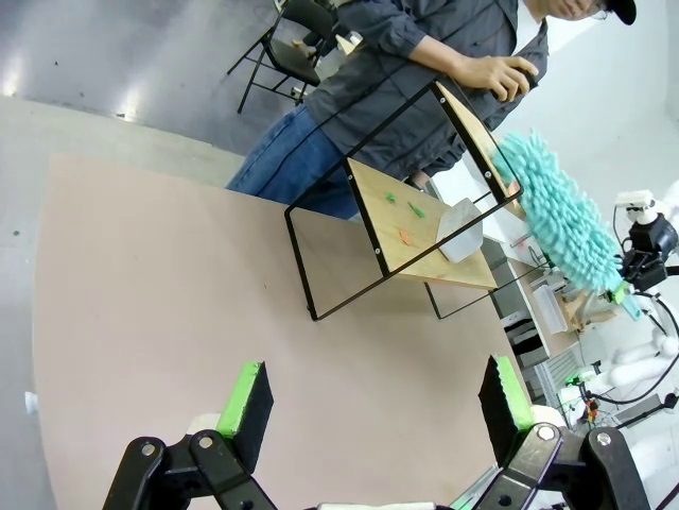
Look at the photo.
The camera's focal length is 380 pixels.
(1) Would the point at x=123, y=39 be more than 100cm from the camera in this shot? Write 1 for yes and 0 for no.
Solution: 1
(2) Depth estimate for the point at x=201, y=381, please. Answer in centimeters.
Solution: 42.4cm.
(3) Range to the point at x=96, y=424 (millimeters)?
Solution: 312mm.
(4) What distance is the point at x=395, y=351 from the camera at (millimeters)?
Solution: 709mm.
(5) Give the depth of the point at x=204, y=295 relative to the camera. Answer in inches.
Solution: 19.3in.
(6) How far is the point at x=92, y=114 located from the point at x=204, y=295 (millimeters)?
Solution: 1796mm.
